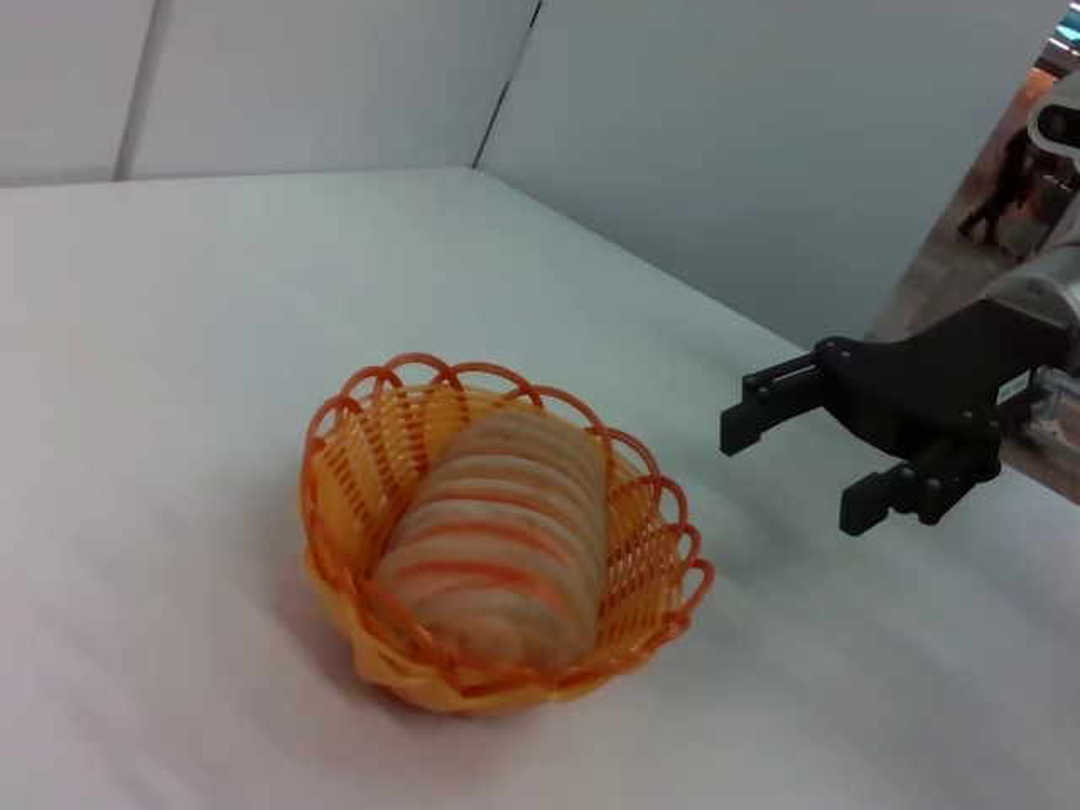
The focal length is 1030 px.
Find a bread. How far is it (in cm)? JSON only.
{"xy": [493, 561], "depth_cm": 29.1}
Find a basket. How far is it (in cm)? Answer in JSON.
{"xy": [373, 442], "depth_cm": 35.4}
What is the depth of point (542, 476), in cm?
34.0
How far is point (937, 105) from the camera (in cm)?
79.2
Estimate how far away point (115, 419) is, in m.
0.363
